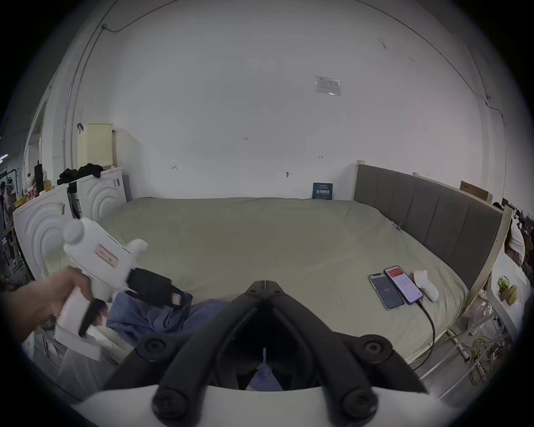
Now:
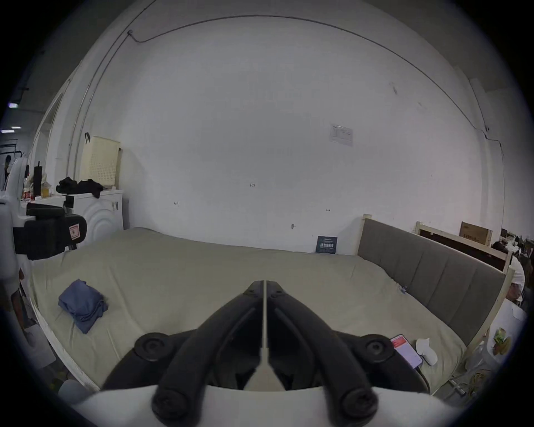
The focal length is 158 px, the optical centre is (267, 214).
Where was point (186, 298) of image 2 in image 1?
[188, 240]
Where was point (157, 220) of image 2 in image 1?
[158, 187]
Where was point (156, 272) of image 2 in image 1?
[160, 226]
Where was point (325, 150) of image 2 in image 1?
[313, 100]
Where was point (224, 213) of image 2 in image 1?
[220, 169]
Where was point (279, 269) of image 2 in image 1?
[275, 212]
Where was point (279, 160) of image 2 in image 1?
[268, 113]
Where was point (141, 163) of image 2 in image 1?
[135, 138]
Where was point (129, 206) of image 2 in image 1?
[129, 180]
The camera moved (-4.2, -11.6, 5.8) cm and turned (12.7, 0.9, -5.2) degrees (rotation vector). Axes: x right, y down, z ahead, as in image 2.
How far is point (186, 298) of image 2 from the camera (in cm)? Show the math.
Match in image 1: (188, 240)
Lens distortion: too large to triangulate
Estimated depth ≈ 50.4 cm
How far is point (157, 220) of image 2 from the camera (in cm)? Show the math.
Match in image 1: (158, 187)
Lens distortion: too large to triangulate
Estimated depth ≈ 121.5 cm
